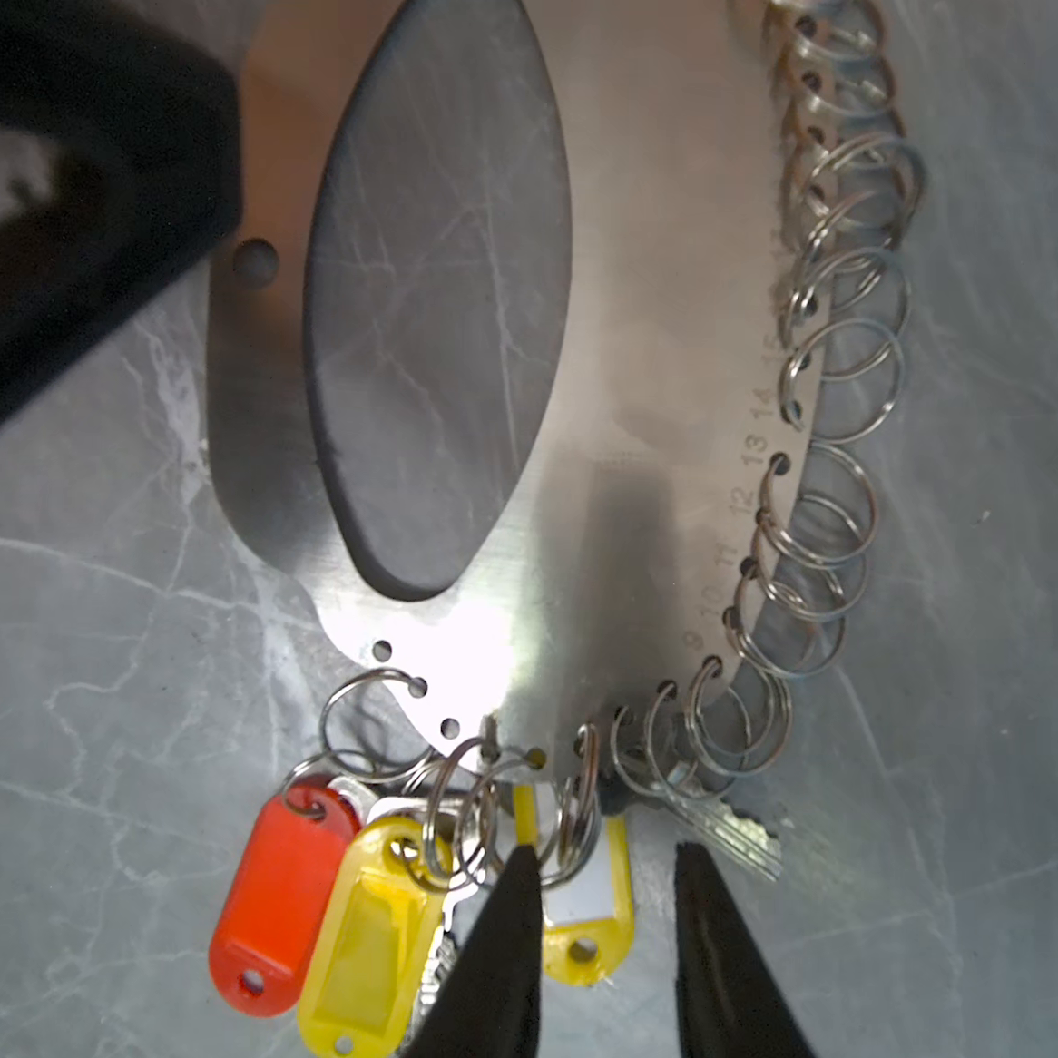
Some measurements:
Measure the width of the red-tagged key @ x=280, y=890 from the image. No need to be exact.
2 centimeters
Sanity check: how long is the red-tagged key @ x=280, y=890 really?
A. 5 centimeters
B. 21 centimeters
C. 10 centimeters
D. 2 centimeters
A
How far do you reckon the red-tagged key @ x=280, y=890 is from the yellow tag @ x=384, y=913?
A. 1 centimeter
B. 2 centimeters
C. 5 centimeters
D. 10 centimeters
B
